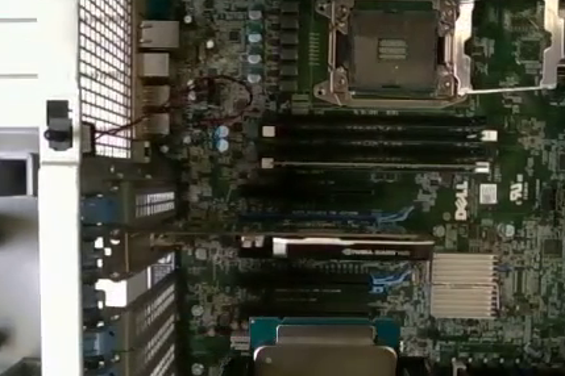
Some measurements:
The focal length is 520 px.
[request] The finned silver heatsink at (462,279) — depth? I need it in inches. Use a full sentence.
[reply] Measured from the camera, the finned silver heatsink at (462,279) is 14.0 inches away.
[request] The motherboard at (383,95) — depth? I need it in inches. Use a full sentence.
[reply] Measured from the camera, the motherboard at (383,95) is 13.8 inches away.
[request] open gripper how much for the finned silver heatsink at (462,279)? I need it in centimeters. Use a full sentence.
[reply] The width of the finned silver heatsink at (462,279) is 4.6 centimeters.
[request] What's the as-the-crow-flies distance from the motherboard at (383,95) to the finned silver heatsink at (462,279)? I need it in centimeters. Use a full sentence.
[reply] The real-world distance between the motherboard at (383,95) and the finned silver heatsink at (462,279) is approximately 13.6 centimeters.
